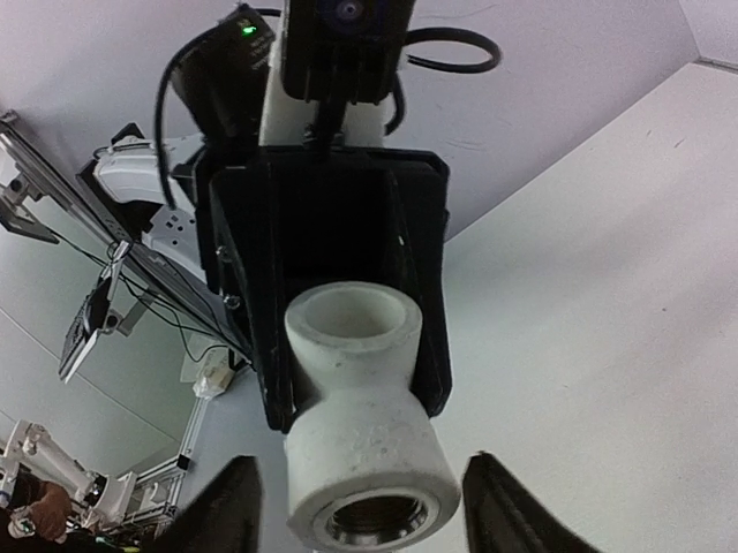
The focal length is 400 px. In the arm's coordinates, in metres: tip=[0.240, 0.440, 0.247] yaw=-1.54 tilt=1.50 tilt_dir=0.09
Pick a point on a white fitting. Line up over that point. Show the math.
White fitting: at (373, 483)
Going straight down, the gripper lands at: (369, 475)
Gap right in the picture ≈ 0.014 m
Gap up in the picture ≈ -0.013 m
Picture right, in the arm's axes = (cos(yaw), sin(yaw)) = (cos(-1.54), sin(-1.54)) = (0.031, -1.000)
Picture up, in the arm's axes = (-sin(yaw), cos(yaw)) = (1.000, 0.031)
Move = gap right × picture right + gap up × picture up = 0.014 × (0.031, -1.000) + (-0.013) × (1.000, 0.031) = (-0.013, -0.014) m
Goal = tip + move = (0.240, 0.440) + (-0.013, -0.014) = (0.227, 0.426) m
Length of the move = √((-0.013)² + (-0.014)²) = 0.019 m
Already lined up (within 0.02 m)? 0.019 < 0.02, so yes
